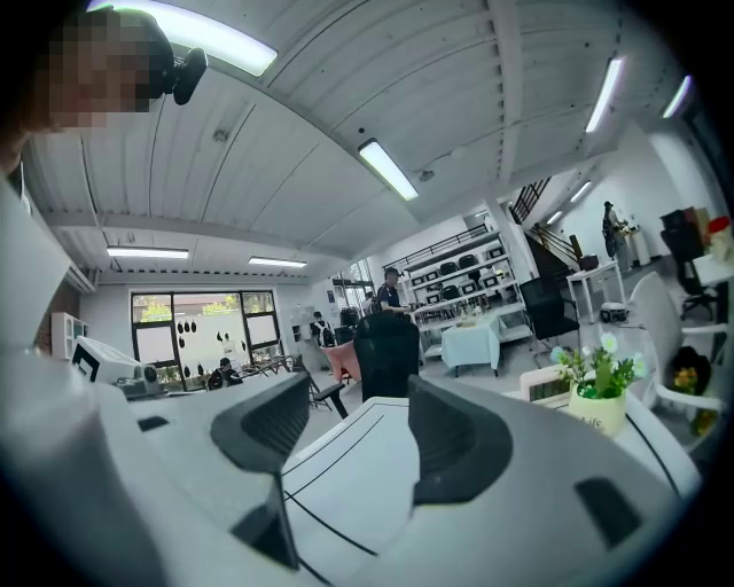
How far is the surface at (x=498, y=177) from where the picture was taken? Approx. 92.8 inches
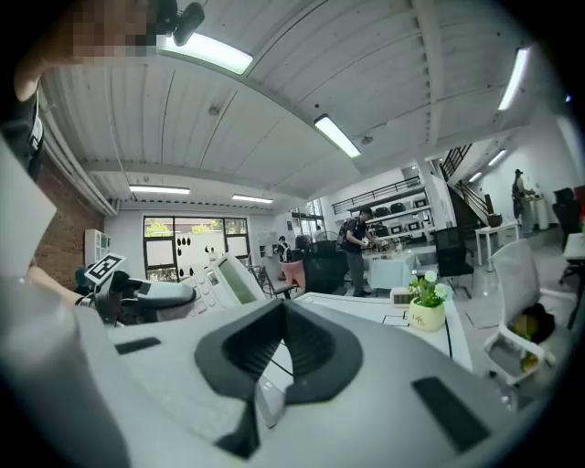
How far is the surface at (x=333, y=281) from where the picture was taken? Approx. 50.4 inches
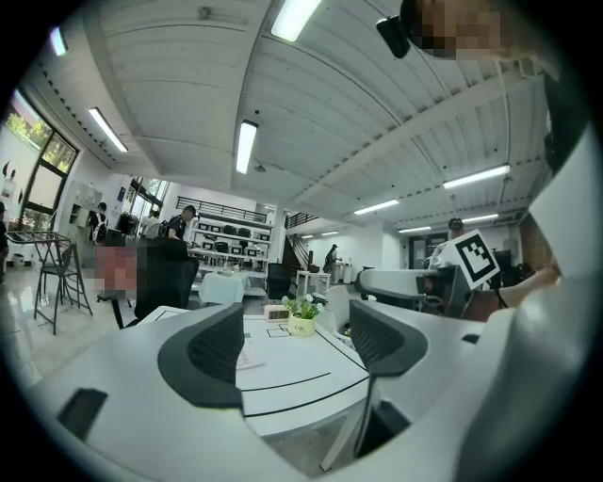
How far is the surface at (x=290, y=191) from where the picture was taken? Approx. 149.4 inches
